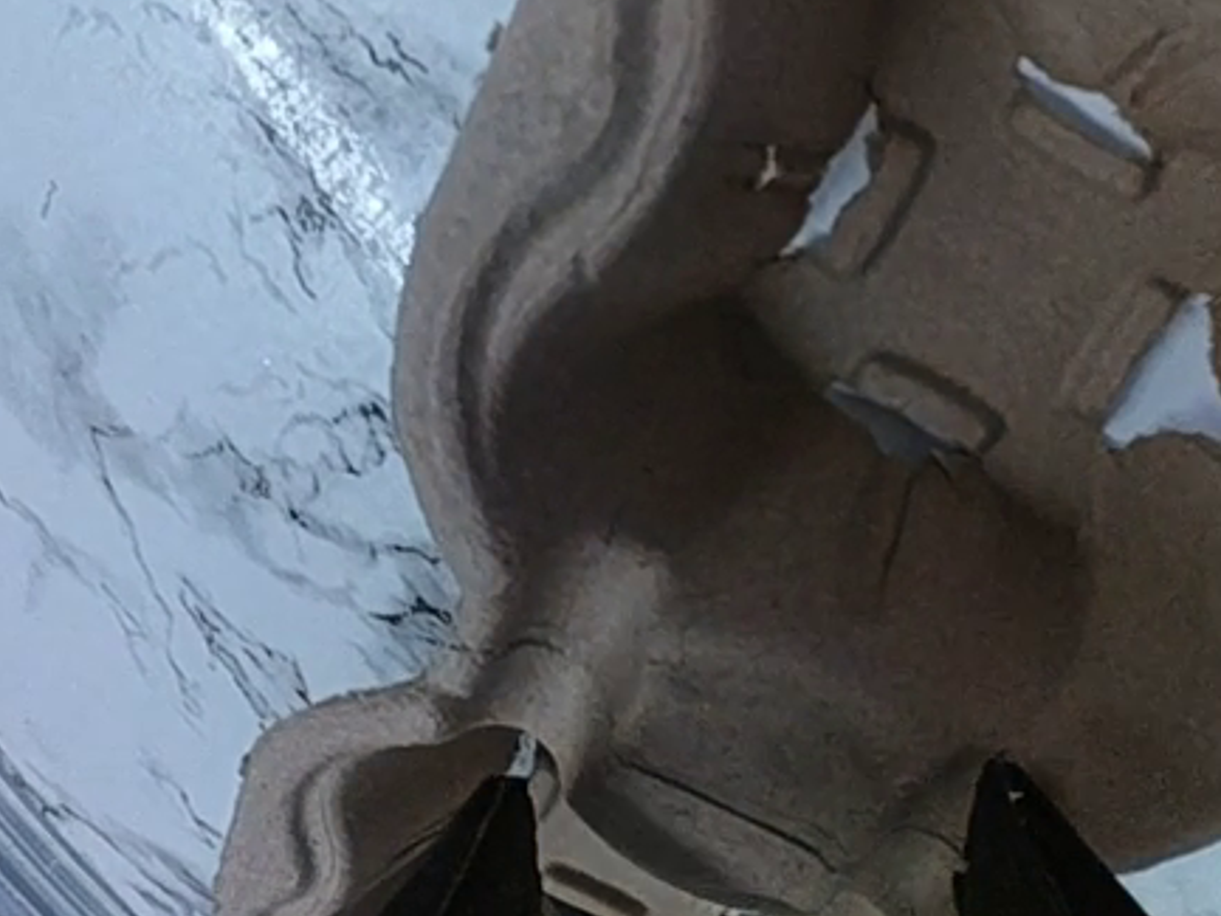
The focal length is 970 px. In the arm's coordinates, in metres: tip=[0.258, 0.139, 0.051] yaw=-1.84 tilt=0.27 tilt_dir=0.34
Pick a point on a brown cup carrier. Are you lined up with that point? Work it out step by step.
Brown cup carrier: at (799, 528)
Spot straight below the gripper: (751, 824)
Gap right in the image ≈ 0.002 m
Gap up in the image ≈ 0.026 m
Image right, in the arm's axes = (cos(yaw), sin(yaw)) = (cos(-1.84), sin(-1.84)) = (-0.266, -0.964)
Image up, in the arm's axes = (-sin(yaw), cos(yaw)) = (0.964, -0.266)
Move = gap right × image right + gap up × image up = 0.002 × (-0.266, -0.964) + 0.026 × (0.964, -0.266) = (0.025, -0.009) m
Target = tip + move = (0.258, 0.139) + (0.025, -0.009) = (0.283, 0.130) m
Length of the move = √(0.025² + (-0.009)²) = 0.027 m
Lined up (within 0.02 m)? 0.027 ≥ 0.02, so no
